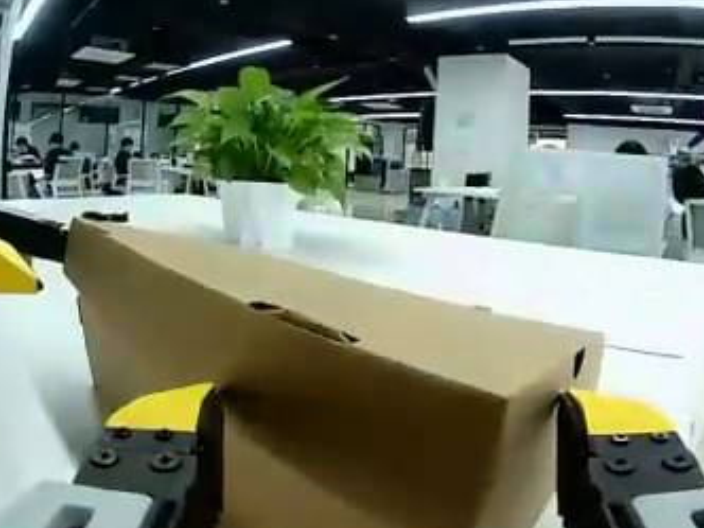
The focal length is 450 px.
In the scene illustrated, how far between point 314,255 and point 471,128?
506.3 cm

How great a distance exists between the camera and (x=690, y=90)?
400.6 centimetres

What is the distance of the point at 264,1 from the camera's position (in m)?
3.77

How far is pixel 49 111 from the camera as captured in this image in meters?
4.67

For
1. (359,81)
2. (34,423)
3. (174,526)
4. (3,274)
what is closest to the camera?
(174,526)

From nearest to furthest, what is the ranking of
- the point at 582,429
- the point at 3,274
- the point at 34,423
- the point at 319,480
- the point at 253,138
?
the point at 582,429 → the point at 319,480 → the point at 3,274 → the point at 34,423 → the point at 253,138

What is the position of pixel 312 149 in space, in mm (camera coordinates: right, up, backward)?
(-71, 202, -773)

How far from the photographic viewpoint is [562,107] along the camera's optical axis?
496.4cm

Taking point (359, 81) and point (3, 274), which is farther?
point (359, 81)

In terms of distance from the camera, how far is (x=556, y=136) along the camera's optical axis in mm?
5104

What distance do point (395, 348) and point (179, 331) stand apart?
8.8 cm

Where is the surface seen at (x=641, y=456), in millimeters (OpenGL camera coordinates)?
(57, -42, -71)

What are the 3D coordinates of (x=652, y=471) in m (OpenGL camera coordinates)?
(0.056, -0.043, -0.066)

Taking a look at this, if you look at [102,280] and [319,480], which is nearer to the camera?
[319,480]

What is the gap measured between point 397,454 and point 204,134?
0.79 m

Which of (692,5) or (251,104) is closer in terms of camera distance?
(251,104)

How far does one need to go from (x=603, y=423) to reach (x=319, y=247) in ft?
2.71

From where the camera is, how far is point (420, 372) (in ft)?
0.31

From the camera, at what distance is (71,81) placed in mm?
4609

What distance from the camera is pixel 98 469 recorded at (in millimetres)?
73

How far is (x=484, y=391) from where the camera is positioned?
0.09 metres

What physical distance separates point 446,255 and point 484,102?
5032 millimetres

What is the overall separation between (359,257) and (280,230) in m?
0.16
